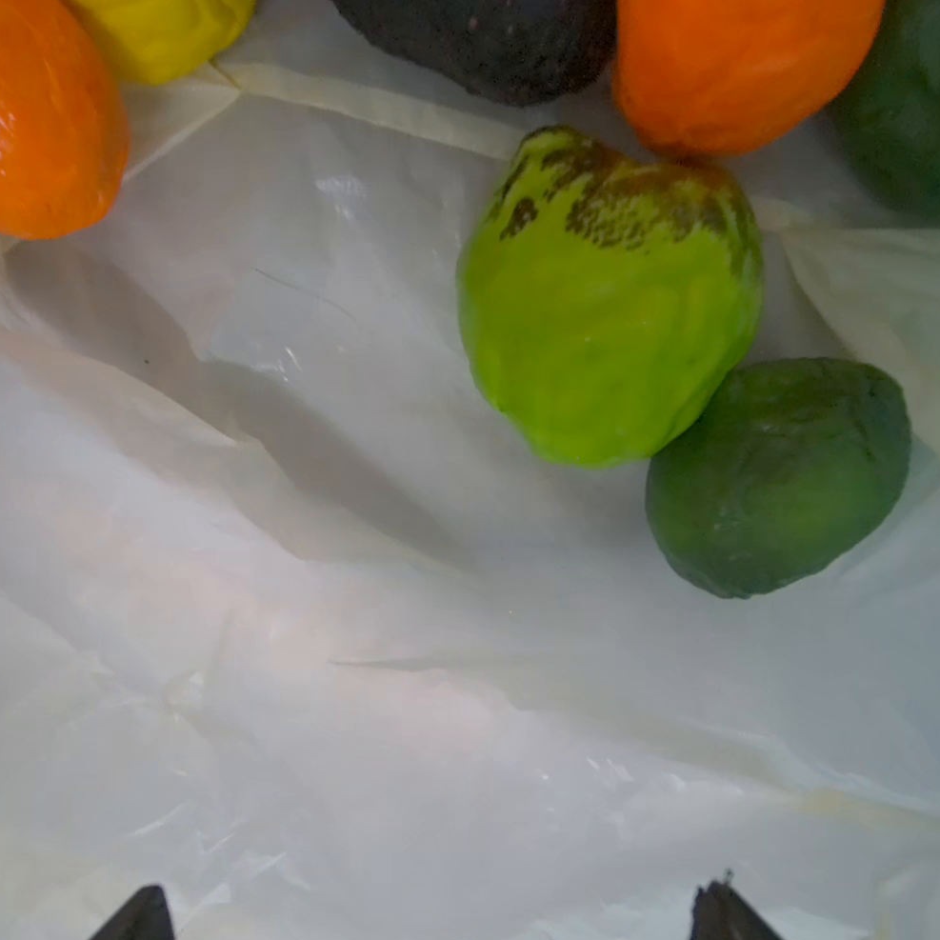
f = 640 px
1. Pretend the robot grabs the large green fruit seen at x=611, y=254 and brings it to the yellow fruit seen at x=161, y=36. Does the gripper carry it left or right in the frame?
Left.
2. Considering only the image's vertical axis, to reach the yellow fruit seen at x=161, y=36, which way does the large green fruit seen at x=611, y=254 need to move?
Up.
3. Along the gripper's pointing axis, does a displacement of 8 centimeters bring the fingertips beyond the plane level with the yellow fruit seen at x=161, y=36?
No.
